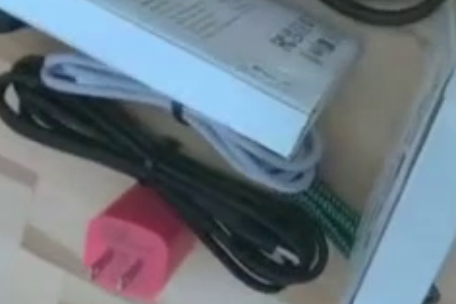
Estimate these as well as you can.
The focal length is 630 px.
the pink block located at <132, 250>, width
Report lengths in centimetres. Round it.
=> My estimate is 4 cm.
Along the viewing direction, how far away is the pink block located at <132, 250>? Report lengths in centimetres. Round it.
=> It's 25 cm away.
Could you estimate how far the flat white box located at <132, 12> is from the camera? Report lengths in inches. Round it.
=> Close to 6 in.
